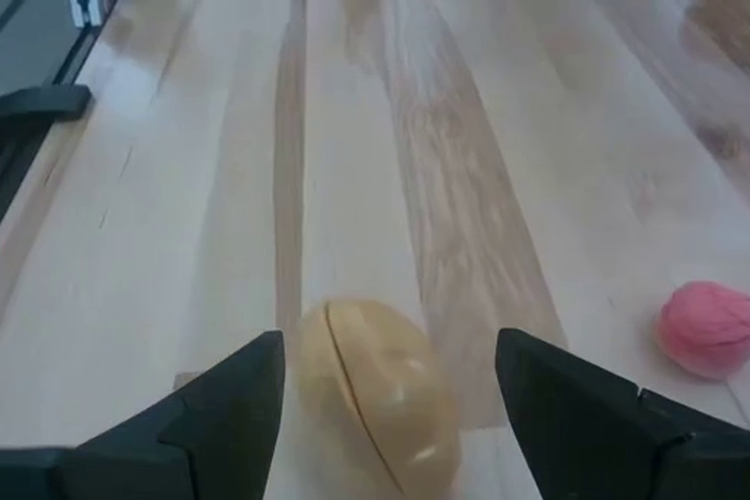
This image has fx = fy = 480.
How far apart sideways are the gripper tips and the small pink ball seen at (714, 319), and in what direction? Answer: Something like 98 millimetres to the right.
